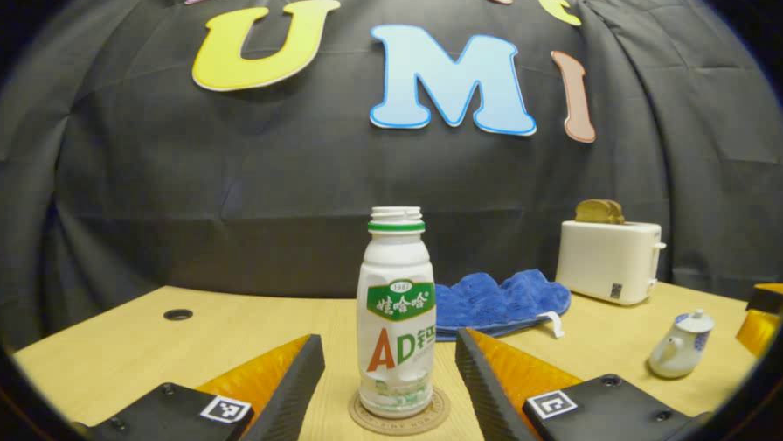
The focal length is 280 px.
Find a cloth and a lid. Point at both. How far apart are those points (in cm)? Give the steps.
Cloth: pixel (484, 306), depth ≈ 38.9 cm
Lid: pixel (391, 219), depth ≈ 18.8 cm
Difference across the image ≈ 21.7 cm
Depth difference = 38.9 - 18.8 = 20.1 cm
Distance = sqrt(difference across the image^2 + depth difference^2) = sqrt(21.7^2 + 20.1^2) = 29.6 cm
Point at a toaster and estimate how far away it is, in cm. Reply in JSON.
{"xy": [609, 252], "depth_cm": 40.7}
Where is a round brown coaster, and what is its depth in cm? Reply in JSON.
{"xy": [430, 418], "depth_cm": 19.2}
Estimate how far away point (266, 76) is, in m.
0.488
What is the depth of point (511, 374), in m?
0.089
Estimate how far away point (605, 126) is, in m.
0.614
